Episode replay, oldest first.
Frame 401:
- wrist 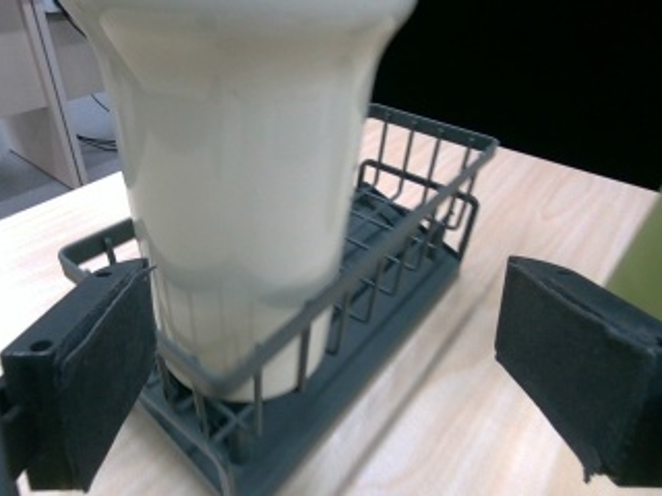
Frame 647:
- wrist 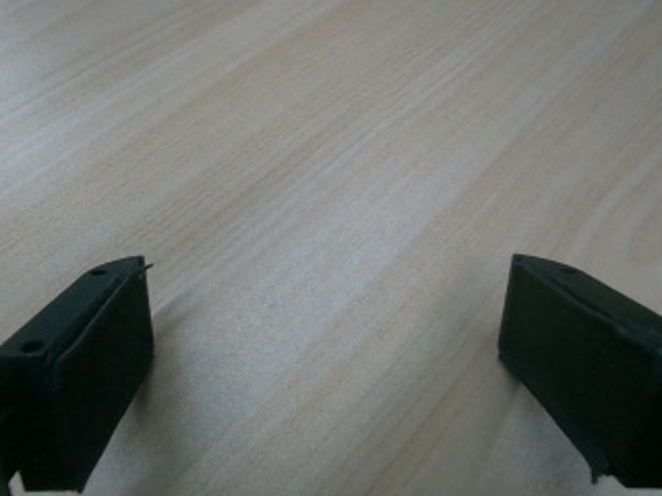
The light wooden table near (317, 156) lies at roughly 5 inches from the camera.
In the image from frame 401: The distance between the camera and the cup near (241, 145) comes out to 5 inches.
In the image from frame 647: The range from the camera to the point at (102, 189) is 5 inches.
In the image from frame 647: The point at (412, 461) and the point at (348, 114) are 4 inches apart.
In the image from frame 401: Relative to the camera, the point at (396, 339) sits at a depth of 10 inches.
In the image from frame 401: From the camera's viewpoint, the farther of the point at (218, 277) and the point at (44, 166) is the point at (44, 166).
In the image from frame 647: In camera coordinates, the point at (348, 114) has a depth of 6 inches.
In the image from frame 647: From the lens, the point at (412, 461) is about 4 inches away.
